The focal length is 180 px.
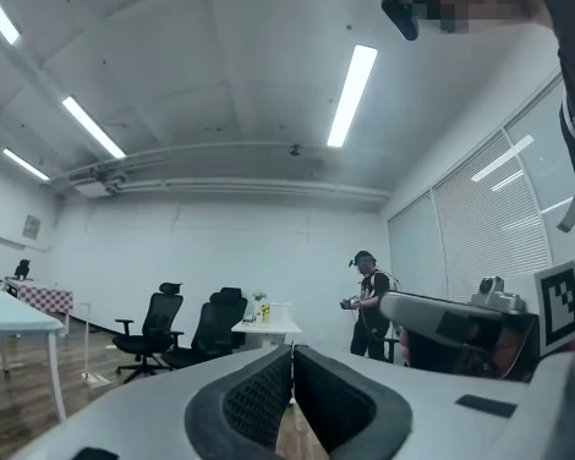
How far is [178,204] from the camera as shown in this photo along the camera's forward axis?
3.259 metres

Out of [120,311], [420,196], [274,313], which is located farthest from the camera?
[120,311]

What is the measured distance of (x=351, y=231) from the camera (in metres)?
3.135

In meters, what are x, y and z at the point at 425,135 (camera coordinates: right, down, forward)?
(1.890, -1.384, 2.132)

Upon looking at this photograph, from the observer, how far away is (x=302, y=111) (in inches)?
105.45

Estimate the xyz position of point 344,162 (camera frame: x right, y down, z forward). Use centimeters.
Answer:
(99.2, -121.6, 315.1)

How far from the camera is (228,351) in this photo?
1.477 metres

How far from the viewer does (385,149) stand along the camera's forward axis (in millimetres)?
2781

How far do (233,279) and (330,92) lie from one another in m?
3.148

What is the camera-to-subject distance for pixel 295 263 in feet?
9.553

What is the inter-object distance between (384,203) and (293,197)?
1.661 metres

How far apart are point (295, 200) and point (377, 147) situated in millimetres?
1658

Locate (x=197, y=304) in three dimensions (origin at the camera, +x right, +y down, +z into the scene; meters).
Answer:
(-1.457, 1.159, 2.642)

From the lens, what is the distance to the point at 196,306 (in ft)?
8.624

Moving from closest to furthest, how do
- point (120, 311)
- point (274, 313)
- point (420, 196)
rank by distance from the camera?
point (274, 313), point (420, 196), point (120, 311)

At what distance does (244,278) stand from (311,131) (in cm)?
267.1

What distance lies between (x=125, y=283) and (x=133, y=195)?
1863mm

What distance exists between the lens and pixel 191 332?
8.160 feet

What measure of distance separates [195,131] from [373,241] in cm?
373.2

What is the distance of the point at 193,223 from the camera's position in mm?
3130

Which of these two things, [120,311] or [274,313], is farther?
[120,311]

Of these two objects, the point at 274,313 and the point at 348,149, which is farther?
the point at 348,149
